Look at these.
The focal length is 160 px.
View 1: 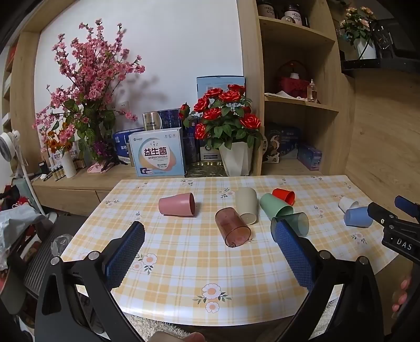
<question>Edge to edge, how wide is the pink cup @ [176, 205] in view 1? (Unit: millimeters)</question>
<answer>67</answer>
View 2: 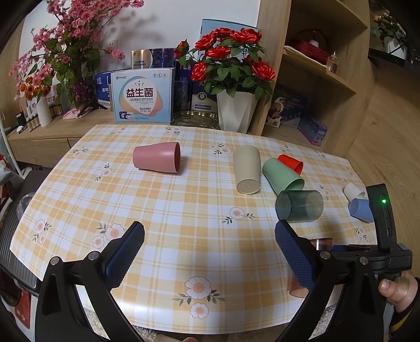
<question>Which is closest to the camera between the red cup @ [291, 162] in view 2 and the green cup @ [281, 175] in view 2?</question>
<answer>green cup</answer>
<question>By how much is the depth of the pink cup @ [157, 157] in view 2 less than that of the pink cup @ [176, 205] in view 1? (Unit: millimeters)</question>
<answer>132</answer>
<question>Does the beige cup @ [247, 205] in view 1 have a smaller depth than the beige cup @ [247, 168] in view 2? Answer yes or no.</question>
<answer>No</answer>
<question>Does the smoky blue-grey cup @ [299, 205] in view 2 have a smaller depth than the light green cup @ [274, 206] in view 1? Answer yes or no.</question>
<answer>Yes</answer>
